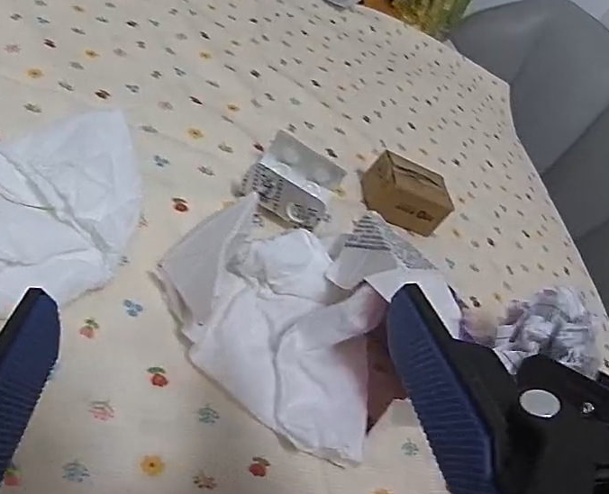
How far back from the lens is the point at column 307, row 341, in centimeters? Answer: 21.9 cm
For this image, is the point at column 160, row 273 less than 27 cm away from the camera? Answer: yes
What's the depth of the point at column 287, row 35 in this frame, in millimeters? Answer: 433 mm
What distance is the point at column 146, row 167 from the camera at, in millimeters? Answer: 246 mm
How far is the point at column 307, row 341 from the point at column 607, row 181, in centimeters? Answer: 64.0 cm
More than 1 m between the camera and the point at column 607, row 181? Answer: no
